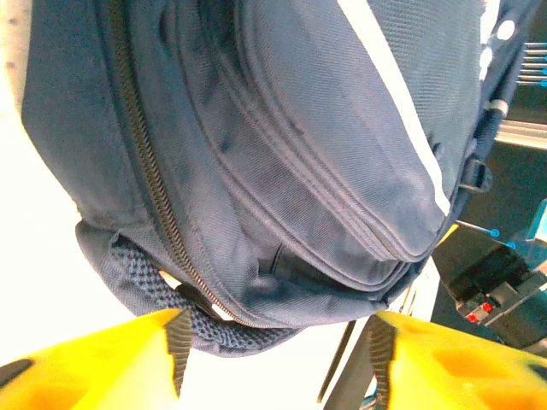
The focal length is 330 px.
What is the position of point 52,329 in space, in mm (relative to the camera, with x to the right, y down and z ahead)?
(-109, 62, 163)

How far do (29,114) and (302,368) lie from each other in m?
0.388

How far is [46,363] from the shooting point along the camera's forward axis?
6.3 cm

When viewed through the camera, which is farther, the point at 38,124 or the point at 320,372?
the point at 320,372

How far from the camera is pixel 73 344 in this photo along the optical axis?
0.070 meters

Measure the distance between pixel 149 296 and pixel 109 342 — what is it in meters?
0.083

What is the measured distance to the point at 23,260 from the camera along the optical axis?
0.473 ft

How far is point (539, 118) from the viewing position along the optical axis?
2.465ft

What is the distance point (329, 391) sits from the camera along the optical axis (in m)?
0.479

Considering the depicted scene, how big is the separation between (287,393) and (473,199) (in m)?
0.688

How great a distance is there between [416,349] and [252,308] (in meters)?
0.097

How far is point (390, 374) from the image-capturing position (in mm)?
82

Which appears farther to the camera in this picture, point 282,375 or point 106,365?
point 282,375

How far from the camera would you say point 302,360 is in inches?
15.65

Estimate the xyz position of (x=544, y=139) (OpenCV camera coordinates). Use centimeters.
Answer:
(63.5, -15.2, 77.0)

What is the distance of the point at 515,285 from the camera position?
10.50 inches

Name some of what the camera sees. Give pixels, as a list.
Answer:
- long zip (146, 171)

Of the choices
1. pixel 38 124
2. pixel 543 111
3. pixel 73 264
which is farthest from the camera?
pixel 543 111
